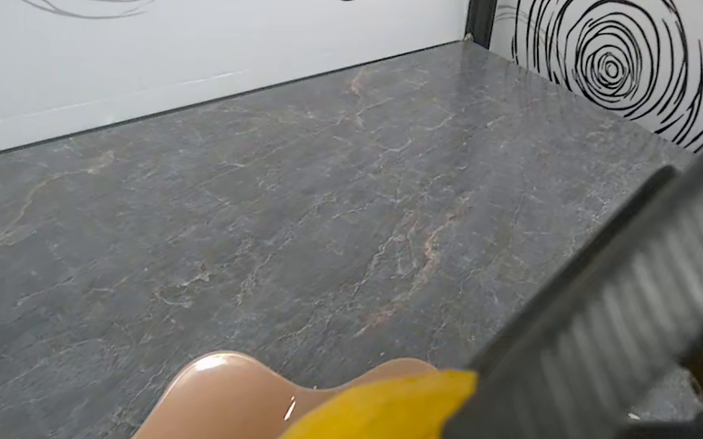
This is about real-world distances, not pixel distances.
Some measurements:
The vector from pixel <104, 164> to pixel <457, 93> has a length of 37.0 centimeters.
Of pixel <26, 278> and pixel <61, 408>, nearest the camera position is pixel <61, 408>.
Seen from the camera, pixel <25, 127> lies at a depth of 58.8 centimeters.
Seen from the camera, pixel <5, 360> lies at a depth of 37.5 centimeters.
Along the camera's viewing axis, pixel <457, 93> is 67.7 centimeters out.
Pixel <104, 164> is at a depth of 53.5 centimeters.
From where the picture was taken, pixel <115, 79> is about 61.3 centimeters away.
